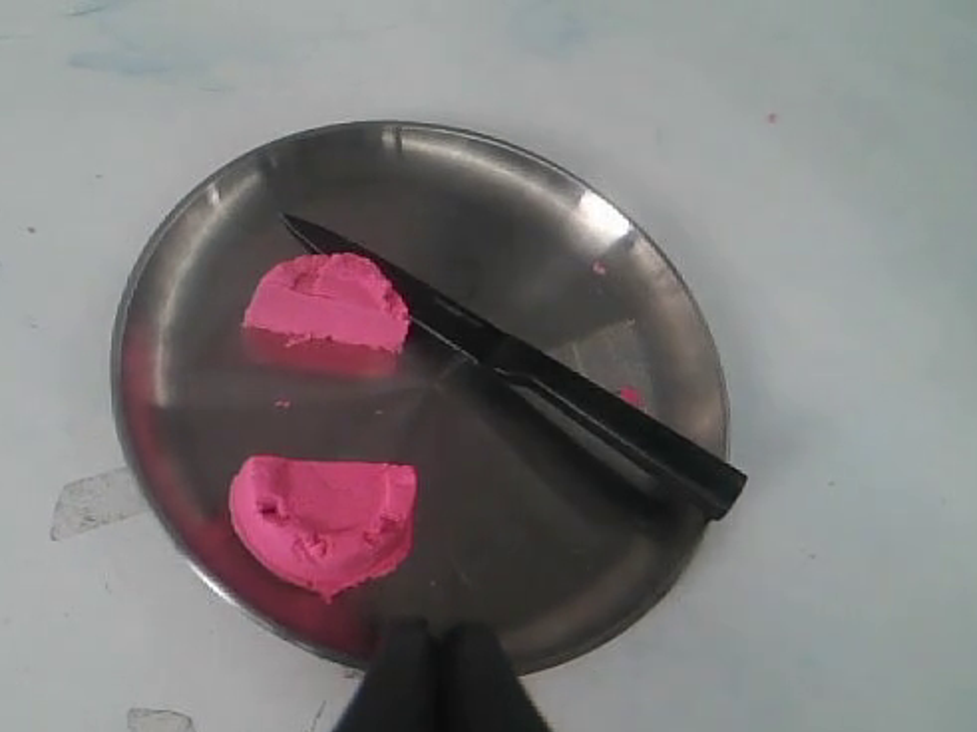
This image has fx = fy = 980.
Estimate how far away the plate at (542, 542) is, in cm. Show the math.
True size ≈ 26.4 cm
Edges: (113, 384), (727, 406)
Size in pixels = √((727 - 113)² + (406 - 384)²) = 614 px
Distance from the camera = focal length · true size / size in pixels = 980 · 26.4 / 614 = 42.1 cm
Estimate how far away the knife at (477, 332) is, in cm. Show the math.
True size ≈ 22.3 cm
Edges: (308, 221), (734, 501)
Size in pixels = √((734 - 308)² + (501 - 221)²) = 510 px
Distance from the camera = focal length · true size / size in pixels = 980 · 22.3 / 510 = 42.9 cm
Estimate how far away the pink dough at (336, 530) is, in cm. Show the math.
True size ≈ 6.6 cm
Edges: (233, 523), (410, 535)
Size in pixels = √((410 - 233)² + (535 - 523)²) = 177 px
Distance from the camera = focal length · true size / size in pixels = 980 · 6.6 / 177 = 36.5 cm
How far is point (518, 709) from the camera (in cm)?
9.4
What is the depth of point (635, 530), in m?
0.410
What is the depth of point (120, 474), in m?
0.379
